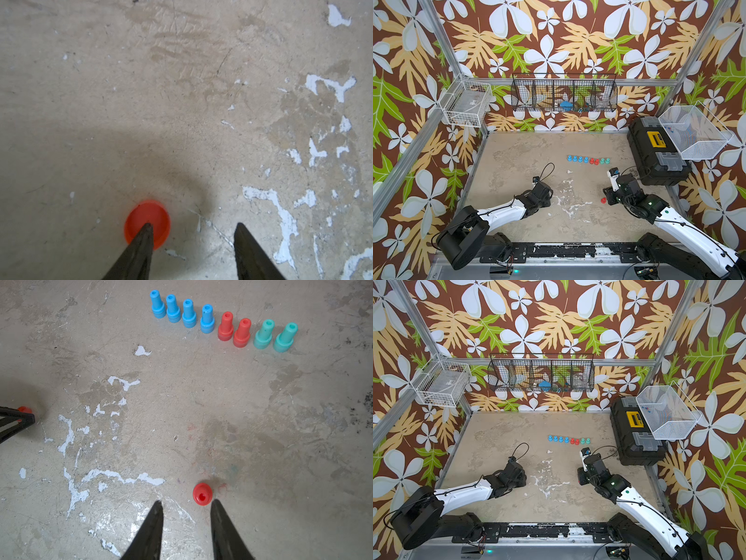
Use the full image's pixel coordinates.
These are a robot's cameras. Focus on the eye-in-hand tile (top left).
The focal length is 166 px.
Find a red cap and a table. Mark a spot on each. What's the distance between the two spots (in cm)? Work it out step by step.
Red cap: at (147, 213), depth ≈ 10.0 cm
Table: at (88, 83), depth ≈ 10.1 cm
Difference in the image plane ≈ 8.2 cm
Depth difference = 10.1 - 10.0 = 0.1 cm
Distance = √(difference in the image plane² + depth difference²) = √(8.2² + 0.1²) = 8.2 cm
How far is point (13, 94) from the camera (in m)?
0.091
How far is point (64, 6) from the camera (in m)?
0.101
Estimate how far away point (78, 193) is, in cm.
9.6
